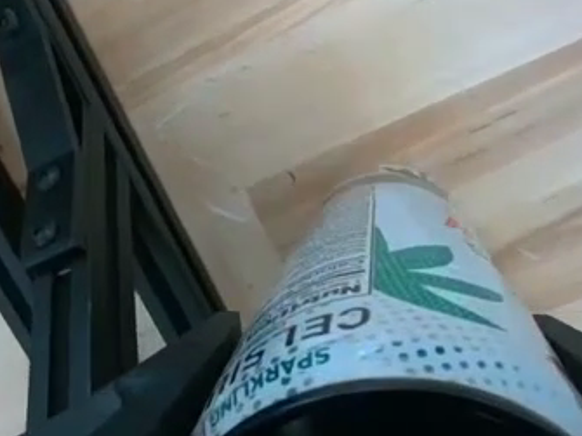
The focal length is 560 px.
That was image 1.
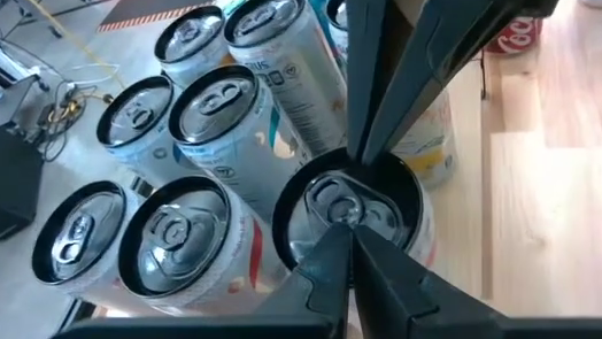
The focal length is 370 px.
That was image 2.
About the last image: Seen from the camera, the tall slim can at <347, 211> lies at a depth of 0.13 m.
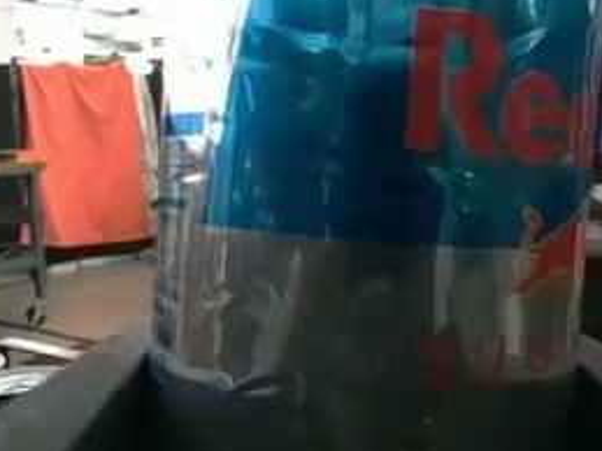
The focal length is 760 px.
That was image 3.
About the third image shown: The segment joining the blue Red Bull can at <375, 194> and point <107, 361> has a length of 0.04 m.
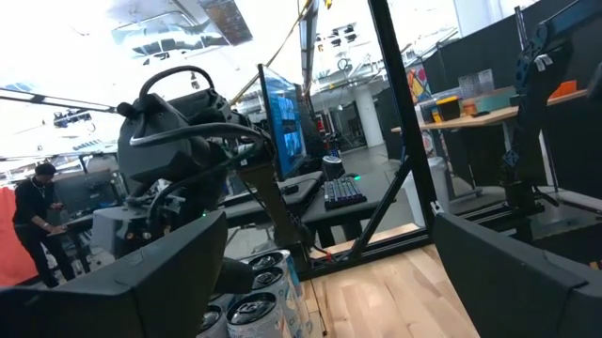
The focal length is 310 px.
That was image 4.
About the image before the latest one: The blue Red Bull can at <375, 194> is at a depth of 0.07 m.
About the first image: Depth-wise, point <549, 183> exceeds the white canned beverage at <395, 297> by 0.13 m.
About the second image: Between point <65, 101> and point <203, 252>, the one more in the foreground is point <203, 252>.
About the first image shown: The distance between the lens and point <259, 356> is 0.07 m.
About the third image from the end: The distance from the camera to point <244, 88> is 0.19 m.
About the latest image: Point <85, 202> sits 3.87 m from the camera.
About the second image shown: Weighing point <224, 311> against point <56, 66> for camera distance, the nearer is point <224, 311>.
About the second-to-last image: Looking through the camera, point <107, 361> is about 0.09 m away.
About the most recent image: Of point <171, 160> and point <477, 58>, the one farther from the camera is point <477, 58>.
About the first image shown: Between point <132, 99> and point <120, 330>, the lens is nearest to point <120, 330>.
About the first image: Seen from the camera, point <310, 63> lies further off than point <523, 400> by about 0.14 m.
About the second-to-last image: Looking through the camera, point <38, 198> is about 4.59 m away.
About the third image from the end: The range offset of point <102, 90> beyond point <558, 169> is 2.33 m.
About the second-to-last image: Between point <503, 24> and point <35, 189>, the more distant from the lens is point <35, 189>.
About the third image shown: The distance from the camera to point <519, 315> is 0.08 m.
